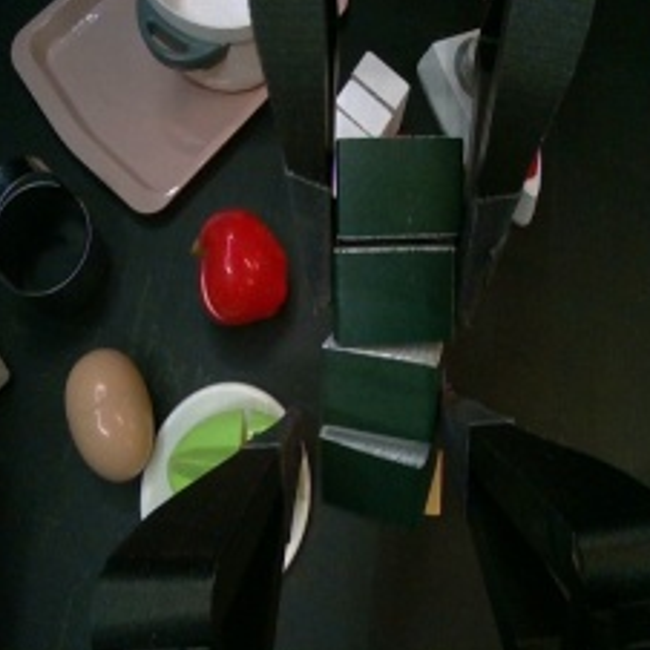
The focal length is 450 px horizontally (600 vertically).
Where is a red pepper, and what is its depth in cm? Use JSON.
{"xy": [243, 263], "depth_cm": 26.8}
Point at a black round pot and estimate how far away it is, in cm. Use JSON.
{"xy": [35, 225], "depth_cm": 29.0}
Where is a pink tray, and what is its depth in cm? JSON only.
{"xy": [107, 110], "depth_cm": 32.3}
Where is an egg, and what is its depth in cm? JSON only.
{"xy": [107, 406], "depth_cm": 24.5}
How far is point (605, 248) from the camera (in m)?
0.348
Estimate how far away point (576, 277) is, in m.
0.340
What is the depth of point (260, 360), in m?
0.298
